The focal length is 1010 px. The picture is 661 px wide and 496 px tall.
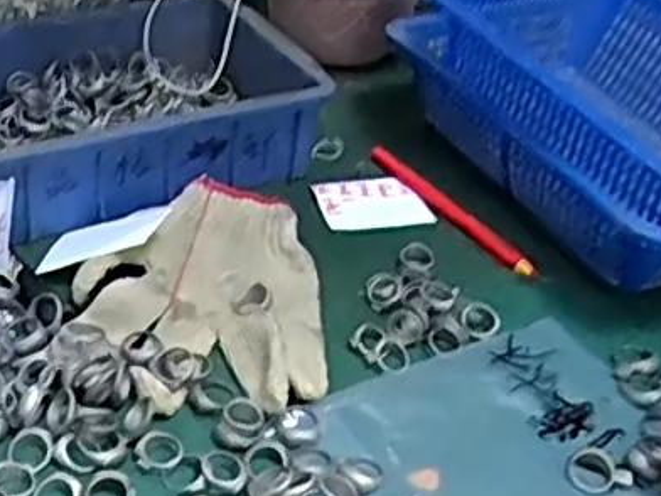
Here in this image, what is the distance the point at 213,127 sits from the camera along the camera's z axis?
0.645 meters

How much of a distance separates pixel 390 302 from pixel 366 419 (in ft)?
0.335

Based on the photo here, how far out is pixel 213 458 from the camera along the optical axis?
481mm

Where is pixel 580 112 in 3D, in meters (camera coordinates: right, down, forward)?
(0.149, -0.082, 0.629)

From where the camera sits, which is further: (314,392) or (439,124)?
(439,124)

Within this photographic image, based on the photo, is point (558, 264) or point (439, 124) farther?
point (439, 124)

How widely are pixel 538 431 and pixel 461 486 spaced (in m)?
0.064

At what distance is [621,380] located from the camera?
22.88 inches

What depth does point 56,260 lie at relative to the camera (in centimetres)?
59.9

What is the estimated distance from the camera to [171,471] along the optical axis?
18.69 inches

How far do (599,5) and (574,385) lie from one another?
1.113 feet

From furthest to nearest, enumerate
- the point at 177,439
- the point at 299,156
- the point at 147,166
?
the point at 299,156, the point at 147,166, the point at 177,439

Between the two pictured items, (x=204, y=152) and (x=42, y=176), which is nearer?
(x=42, y=176)

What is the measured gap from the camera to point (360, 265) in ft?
2.086

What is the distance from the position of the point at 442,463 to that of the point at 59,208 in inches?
10.85

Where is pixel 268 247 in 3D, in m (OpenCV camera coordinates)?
(-0.039, -0.001, 0.631)

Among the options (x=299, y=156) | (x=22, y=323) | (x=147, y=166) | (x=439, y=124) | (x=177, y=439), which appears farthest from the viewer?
(x=439, y=124)

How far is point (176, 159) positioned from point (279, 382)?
19.4 centimetres

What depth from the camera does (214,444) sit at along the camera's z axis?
1.627 feet

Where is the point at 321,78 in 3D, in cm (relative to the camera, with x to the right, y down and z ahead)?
(-0.7, -11.7, 70.2)

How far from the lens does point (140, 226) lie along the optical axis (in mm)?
595

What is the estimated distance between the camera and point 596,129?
0.621 m

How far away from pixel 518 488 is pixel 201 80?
16.95 inches
